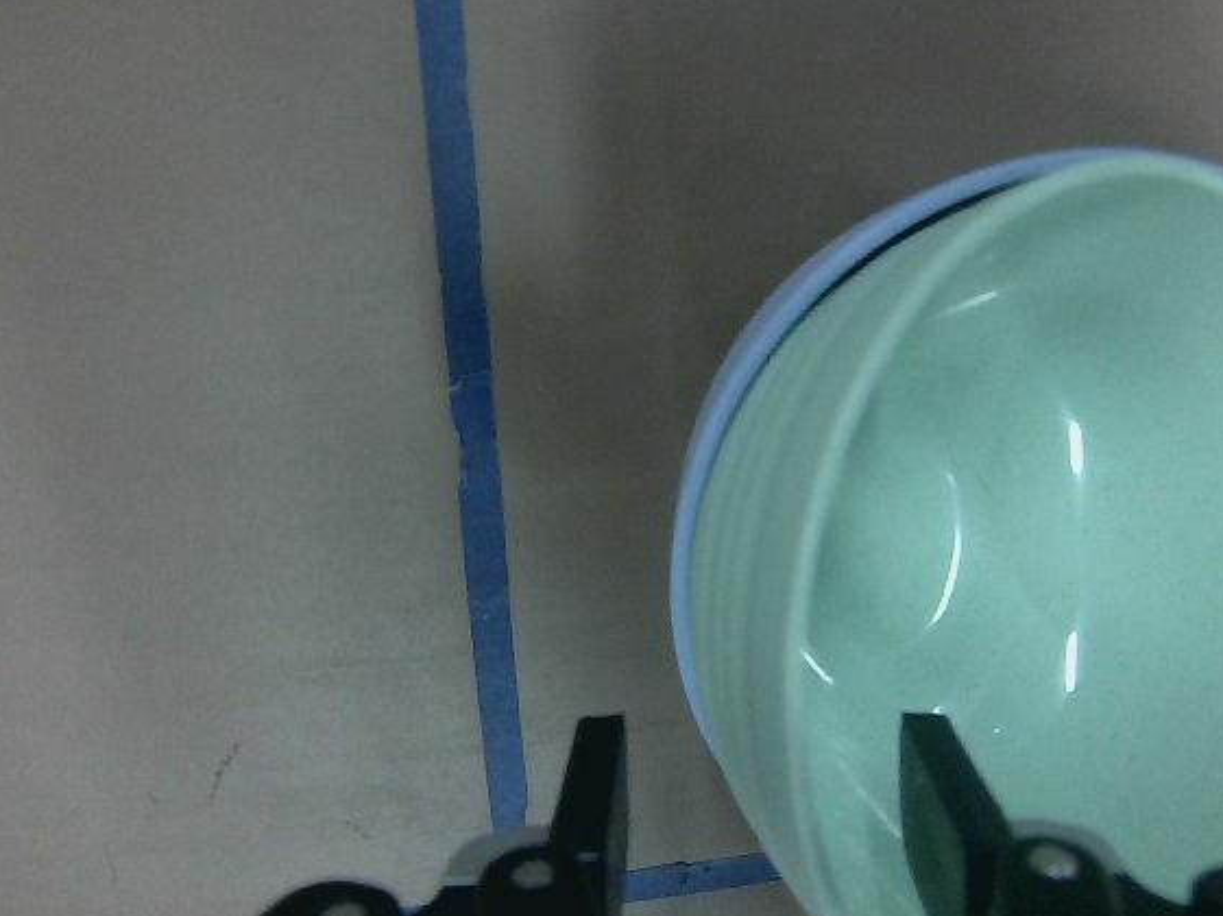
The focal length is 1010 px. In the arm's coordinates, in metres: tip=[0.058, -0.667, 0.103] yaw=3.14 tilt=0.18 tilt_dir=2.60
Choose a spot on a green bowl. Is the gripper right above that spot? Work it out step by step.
Green bowl: at (1043, 485)
Spot straight below the gripper: (751, 749)
Offset right in the image ≈ 0.085 m
Offset up in the image ≈ 0.022 m
Image right, in the arm's axes = (cos(yaw), sin(yaw)) = (cos(3.14), sin(3.14)) = (-1.000, 0.002)
Image up, in the arm's axes = (-sin(yaw), cos(yaw)) = (-0.002, -1.000)
Move = offset right · image right + offset up · image up = 0.085 · (-1.000, 0.002) + 0.022 · (-0.002, -1.000) = (-0.085, -0.022) m
New position = tip + move = (0.058, -0.667) + (-0.085, -0.022) = (-0.027, -0.689) m
Distance to move = √((-0.085)² + (-0.022)²) = 0.088 m
Lined up (within 0.02 m)? 0.088 ≥ 0.02, so no
